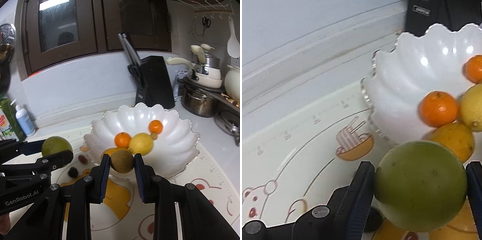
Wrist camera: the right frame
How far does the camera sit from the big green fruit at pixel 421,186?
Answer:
Around 9.6cm.
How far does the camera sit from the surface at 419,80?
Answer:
Around 35.0cm.
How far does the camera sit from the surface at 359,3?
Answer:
Around 42.4cm.
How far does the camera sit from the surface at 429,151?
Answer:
Around 10.5cm.
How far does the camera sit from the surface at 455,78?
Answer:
Around 35.0cm.
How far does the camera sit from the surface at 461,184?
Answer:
Around 10.0cm.
